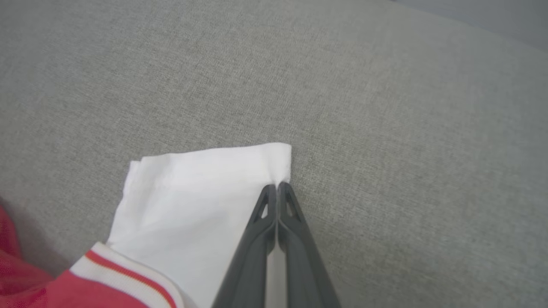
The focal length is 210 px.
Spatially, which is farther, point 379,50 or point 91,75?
point 91,75

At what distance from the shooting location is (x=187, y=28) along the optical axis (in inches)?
5.88

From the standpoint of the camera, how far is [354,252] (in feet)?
0.334

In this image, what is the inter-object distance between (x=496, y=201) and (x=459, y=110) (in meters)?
0.050

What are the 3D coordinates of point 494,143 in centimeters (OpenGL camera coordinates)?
(11.6, 1.4, -10.5)

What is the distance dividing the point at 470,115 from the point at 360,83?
0.061 meters

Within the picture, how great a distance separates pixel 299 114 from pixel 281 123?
12 millimetres

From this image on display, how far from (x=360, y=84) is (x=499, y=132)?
0.077 meters

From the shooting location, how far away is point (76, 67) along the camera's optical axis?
157mm

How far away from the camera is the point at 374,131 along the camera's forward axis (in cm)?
11.3

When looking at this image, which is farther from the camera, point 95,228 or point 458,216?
point 95,228

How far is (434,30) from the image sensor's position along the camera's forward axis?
0.417ft

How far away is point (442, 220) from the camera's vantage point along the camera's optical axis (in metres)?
0.100

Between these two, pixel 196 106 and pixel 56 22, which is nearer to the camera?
pixel 196 106

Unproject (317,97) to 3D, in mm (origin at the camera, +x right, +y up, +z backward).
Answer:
(26, 43, -122)

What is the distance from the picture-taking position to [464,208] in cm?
9.9

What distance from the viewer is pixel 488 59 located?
0.385 ft

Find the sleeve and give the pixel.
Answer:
[192,193]
